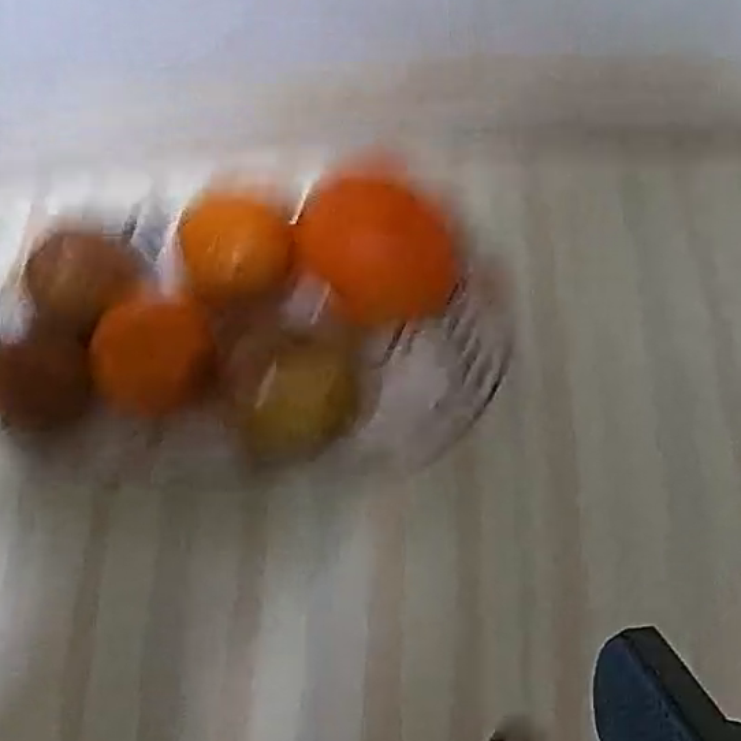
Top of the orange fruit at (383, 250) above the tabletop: 7.8 centimetres.
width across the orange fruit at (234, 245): 5.7 centimetres.
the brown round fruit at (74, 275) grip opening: 5.6 centimetres.
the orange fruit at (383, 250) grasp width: 8.3 centimetres.
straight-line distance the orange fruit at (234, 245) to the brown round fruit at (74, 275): 8.1 centimetres.
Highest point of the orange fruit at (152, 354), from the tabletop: 5.8 centimetres.
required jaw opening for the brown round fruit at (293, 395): 5.7 centimetres.
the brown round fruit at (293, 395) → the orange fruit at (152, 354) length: 7.4 centimetres.
